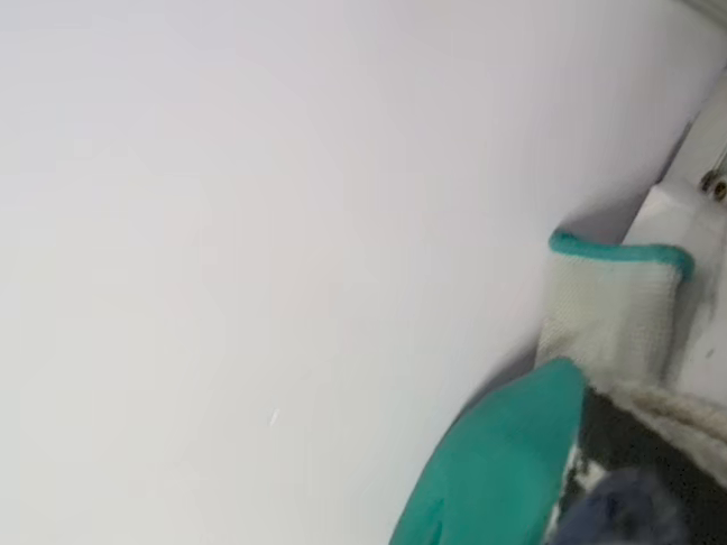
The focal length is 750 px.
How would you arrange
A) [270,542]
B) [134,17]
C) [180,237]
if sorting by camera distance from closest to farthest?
[134,17] < [180,237] < [270,542]

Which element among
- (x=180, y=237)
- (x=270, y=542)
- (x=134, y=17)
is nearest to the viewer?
(x=134, y=17)

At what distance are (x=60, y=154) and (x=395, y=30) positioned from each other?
104 mm

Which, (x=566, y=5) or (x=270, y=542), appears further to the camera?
(x=270, y=542)

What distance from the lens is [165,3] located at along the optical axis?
224 millimetres

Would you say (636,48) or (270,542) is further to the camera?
(270,542)

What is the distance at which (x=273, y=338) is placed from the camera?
0.279m

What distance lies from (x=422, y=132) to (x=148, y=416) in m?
0.136

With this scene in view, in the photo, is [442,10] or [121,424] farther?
[121,424]

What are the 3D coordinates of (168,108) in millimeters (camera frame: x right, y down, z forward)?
(-55, -42, 236)

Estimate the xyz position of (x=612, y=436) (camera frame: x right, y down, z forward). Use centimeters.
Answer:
(7.0, 4.3, 20.3)

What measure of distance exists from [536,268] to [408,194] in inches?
2.63

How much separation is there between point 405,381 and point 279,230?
8.3 cm

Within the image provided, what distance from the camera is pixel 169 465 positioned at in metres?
0.291

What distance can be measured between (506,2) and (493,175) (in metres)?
0.054

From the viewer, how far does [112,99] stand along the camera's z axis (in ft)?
0.758

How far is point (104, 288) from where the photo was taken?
10.03 inches

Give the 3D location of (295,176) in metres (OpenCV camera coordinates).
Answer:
(-0.021, -0.027, 0.255)

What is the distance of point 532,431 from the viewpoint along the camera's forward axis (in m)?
0.254

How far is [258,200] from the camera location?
255 mm

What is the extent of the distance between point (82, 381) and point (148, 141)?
83 millimetres

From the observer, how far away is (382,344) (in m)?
0.295

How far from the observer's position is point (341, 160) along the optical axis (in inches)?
10.15
